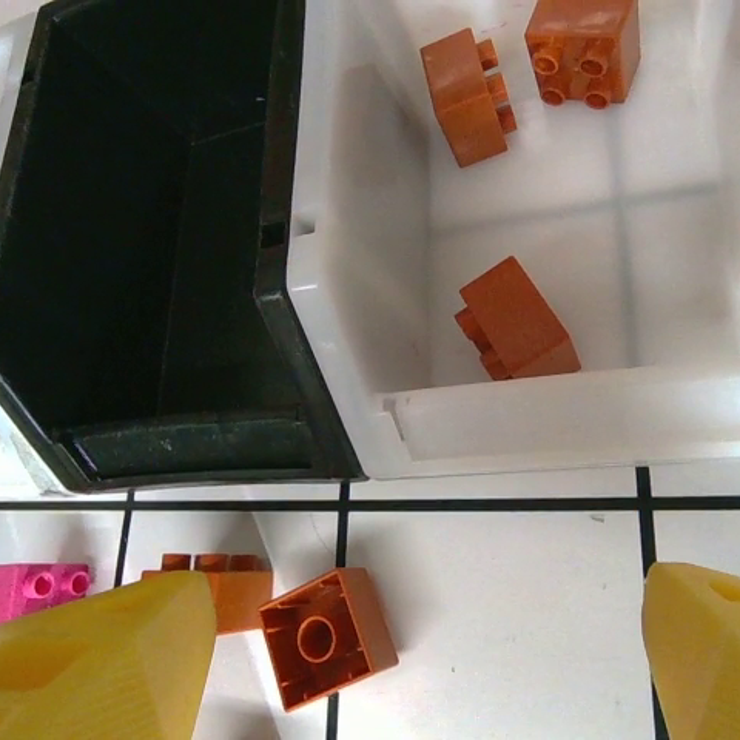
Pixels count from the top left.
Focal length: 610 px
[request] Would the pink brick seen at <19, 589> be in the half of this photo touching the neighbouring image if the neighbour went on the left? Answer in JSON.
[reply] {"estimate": "yes"}
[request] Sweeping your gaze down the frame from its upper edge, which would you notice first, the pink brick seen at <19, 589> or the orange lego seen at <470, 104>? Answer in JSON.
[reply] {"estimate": "the orange lego"}
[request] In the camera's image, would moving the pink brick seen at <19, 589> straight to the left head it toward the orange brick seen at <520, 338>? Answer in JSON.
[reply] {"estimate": "no"}
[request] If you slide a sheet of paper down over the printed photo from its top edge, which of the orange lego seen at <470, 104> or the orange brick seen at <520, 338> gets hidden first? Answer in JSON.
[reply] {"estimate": "the orange lego"}
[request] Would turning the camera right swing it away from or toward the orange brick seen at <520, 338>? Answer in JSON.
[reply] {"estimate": "toward"}
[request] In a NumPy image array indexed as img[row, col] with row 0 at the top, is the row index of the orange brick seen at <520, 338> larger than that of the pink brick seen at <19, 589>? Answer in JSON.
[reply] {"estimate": "no"}
